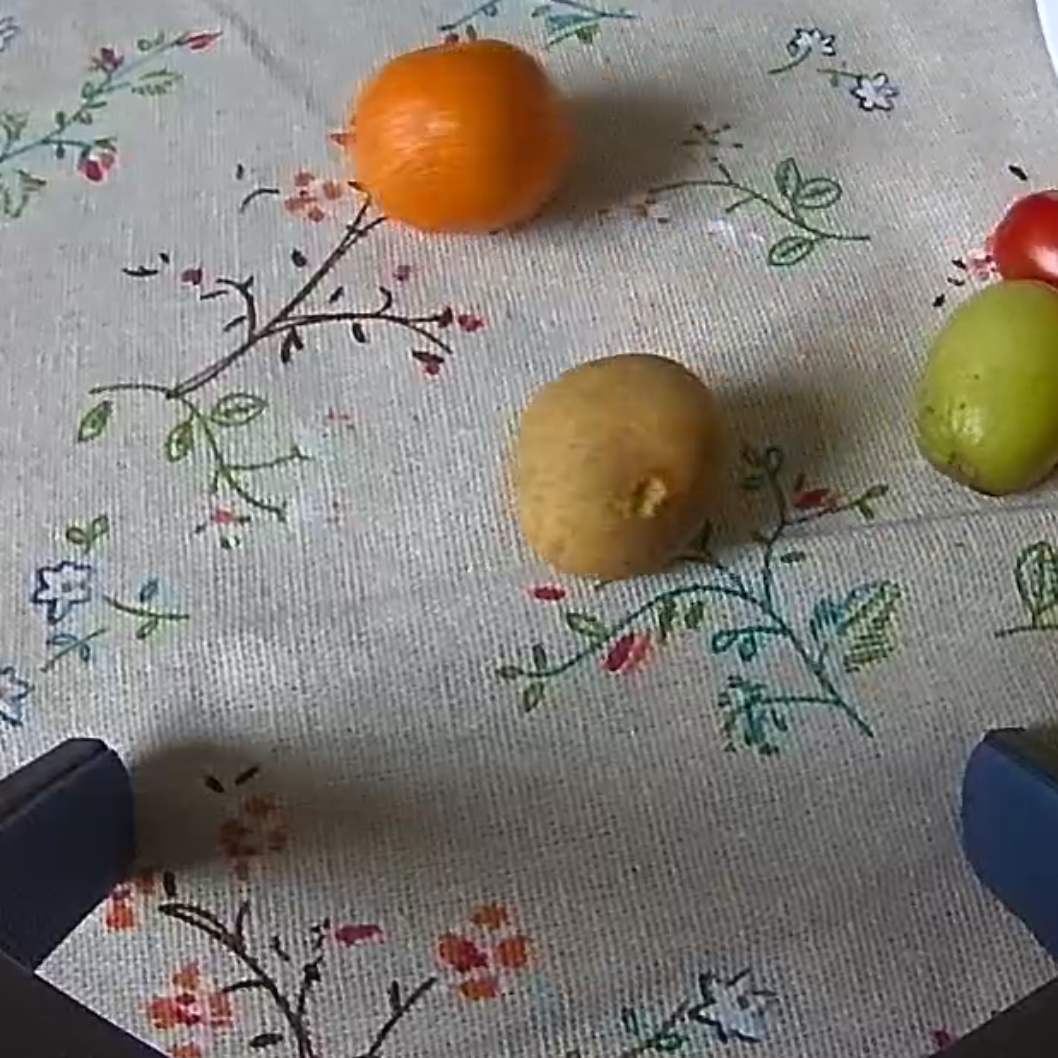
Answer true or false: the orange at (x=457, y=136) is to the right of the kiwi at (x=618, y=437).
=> false
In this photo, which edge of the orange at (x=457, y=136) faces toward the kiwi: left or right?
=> right
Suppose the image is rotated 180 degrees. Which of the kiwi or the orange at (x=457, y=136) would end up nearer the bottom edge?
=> the orange
